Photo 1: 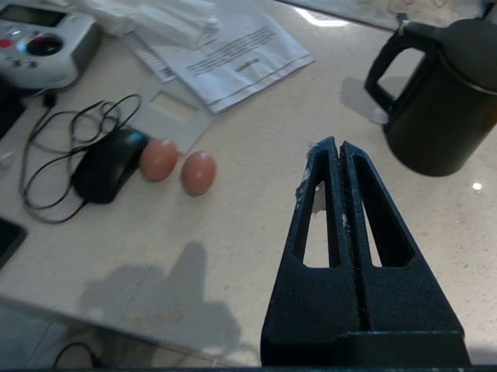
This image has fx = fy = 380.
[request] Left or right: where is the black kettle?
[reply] Right
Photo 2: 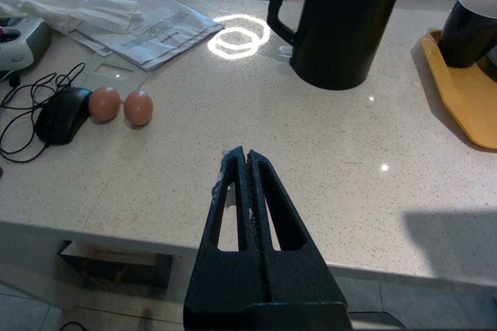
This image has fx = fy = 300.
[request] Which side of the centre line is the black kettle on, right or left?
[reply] Right
